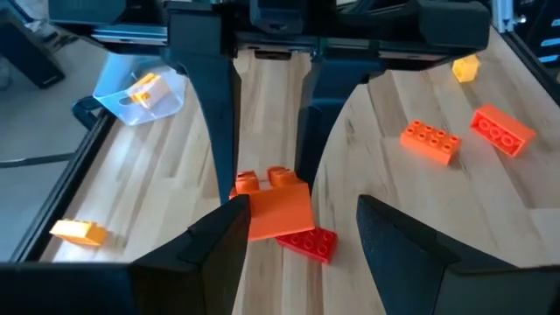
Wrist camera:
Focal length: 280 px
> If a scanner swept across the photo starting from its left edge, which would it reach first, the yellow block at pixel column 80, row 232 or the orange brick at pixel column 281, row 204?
The yellow block.
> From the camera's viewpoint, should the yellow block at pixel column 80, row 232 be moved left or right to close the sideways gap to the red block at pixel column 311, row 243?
Right.
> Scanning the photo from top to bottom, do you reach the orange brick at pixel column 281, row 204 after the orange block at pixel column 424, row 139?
Yes.
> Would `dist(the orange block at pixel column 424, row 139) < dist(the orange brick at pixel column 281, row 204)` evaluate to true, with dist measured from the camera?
No.
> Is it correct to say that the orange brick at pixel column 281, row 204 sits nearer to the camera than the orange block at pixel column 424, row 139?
Yes.
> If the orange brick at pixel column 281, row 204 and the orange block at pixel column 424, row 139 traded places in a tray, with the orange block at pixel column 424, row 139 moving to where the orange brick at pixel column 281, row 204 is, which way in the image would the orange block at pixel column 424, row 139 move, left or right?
Left.
